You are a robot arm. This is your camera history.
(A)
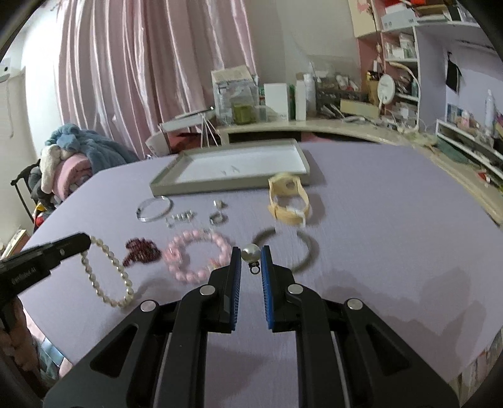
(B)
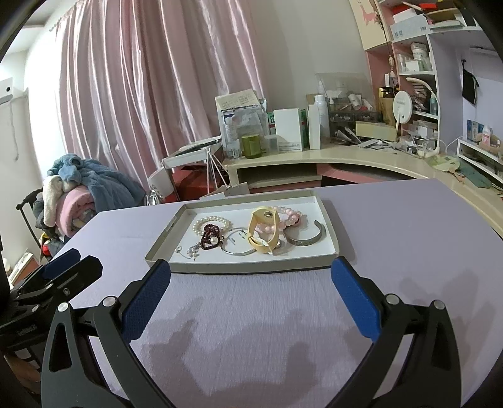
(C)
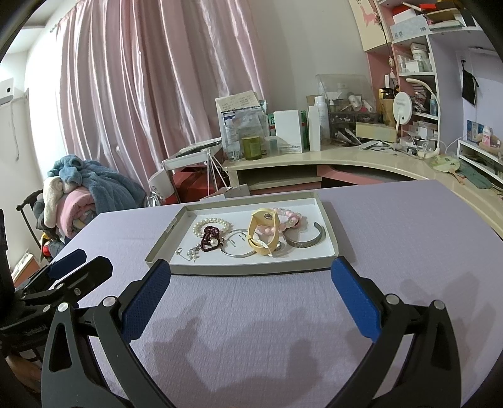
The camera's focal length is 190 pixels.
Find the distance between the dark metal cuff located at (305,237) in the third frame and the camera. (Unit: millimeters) 309 mm
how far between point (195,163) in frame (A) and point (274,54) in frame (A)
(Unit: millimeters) 958 mm
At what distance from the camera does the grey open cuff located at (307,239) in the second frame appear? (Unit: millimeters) 301 mm
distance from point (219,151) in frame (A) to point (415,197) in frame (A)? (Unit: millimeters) 456 mm
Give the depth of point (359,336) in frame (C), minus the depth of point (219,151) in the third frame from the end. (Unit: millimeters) -338 mm
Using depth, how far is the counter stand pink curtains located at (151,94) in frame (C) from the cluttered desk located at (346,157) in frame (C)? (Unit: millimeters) 1096 mm
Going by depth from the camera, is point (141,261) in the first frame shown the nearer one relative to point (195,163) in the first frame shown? yes
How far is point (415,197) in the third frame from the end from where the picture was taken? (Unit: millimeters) 255 mm
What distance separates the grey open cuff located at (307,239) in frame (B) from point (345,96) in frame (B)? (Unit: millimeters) 955 mm
